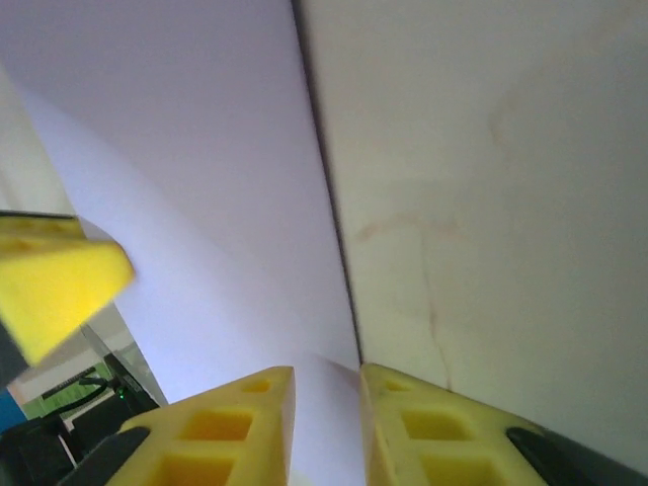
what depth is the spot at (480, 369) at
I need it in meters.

0.069 m

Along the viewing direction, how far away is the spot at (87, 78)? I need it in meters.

0.102 m

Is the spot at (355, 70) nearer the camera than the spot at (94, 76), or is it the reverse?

the spot at (355, 70)

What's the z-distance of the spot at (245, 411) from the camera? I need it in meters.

0.070 m

